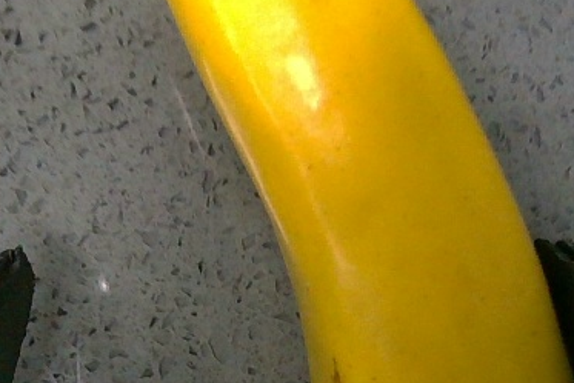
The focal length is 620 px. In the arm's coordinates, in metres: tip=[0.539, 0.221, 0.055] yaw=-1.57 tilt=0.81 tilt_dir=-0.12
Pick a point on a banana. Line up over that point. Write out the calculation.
Banana: pixel (334, 146)
Where the gripper would land: (238, 266)
Error right in the image ~ 0.007 m
Error up in the image ~ 0.015 m
Image right, in the arm's axes = (cos(yaw), sin(yaw)) = (cos(-1.57), sin(-1.57)) = (0.001, -1.000)
Image up, in the arm's axes = (-sin(yaw), cos(yaw)) = (1.000, 0.001)
Move = error right * image right + error up * image up = 0.007 * (0.001, -1.000) + 0.015 * (1.000, 0.001) = (0.015, -0.007) m
Target = tip + move = (0.539, 0.221) + (0.015, -0.007) = (0.554, 0.214) m
Distance to move = sqrt(0.015**2 + (-0.007)**2) = 0.017 m
Lined up before moving (within 0.02 m)? 0.017 < 0.02, so yes
